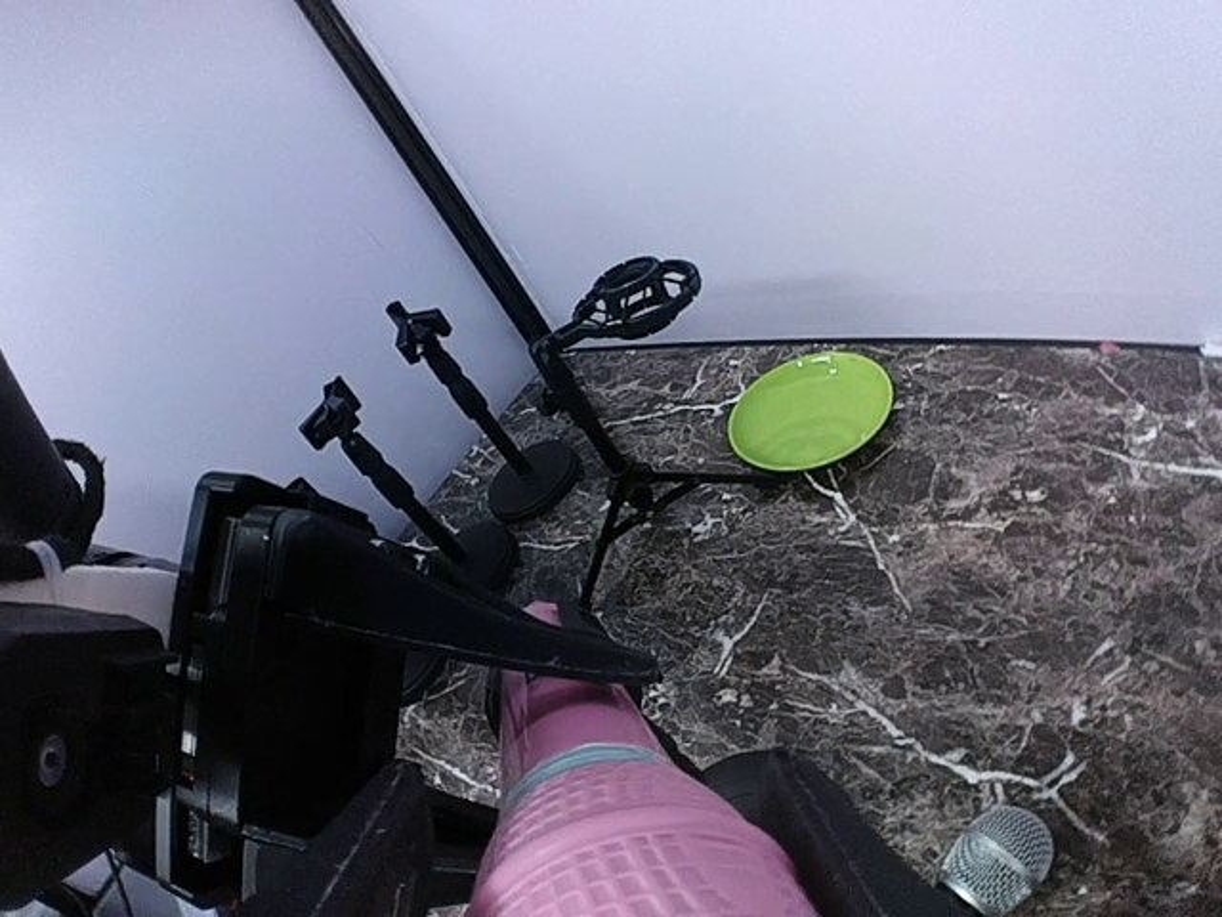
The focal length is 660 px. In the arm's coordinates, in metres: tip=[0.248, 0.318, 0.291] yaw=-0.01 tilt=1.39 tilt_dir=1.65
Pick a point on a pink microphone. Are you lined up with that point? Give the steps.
Pink microphone: pixel (608, 831)
Going straight down, the gripper lands at: (595, 792)
Offset right in the image: about 0.013 m
Offset up in the image: about -0.016 m
Image right, in the arm's axes = (cos(yaw), sin(yaw)) = (cos(-0.01), sin(-0.01)) = (1.000, -0.010)
Image up, in the arm's axes = (-sin(yaw), cos(yaw)) = (0.010, 1.000)
Move = offset right * image right + offset up * image up = 0.013 * (1.000, -0.010) + (-0.016) * (0.010, 1.000) = (0.013, -0.016) m
New position = tip + move = (0.248, 0.318) + (0.013, -0.016) = (0.261, 0.302) m
Distance to move = sqrt(0.013^2 + (-0.016)^2) = 0.021 m
Lined up (within 0.02 m)? 0.021 >= 0.02, so no
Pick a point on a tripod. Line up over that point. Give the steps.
Tripod: pixel (642, 295)
Going straight down, the gripper lands at: (595, 792)
Offset right in the image: about -0.010 m (as if seen from straight overhead; perspective puts the point's pixel right of the landing spot)
Offset up in the image: about 0.406 m
Image right, in the arm's axes = (cos(yaw), sin(yaw)) = (cos(-0.01), sin(-0.01)) = (1.000, -0.010)
Image up, in the arm's axes = (-sin(yaw), cos(yaw)) = (0.010, 1.000)
Move = offset right * image right + offset up * image up = -0.010 * (1.000, -0.010) + 0.406 * (0.010, 1.000) = (-0.006, 0.406) m
New position = tip + move = (0.248, 0.318) + (-0.006, 0.406) = (0.242, 0.724) m
Distance to move = sqrt((-0.006)^2 + 0.406^2) = 0.406 m
Lined up before the move (within 0.02 m)? 0.406 >= 0.02, so no
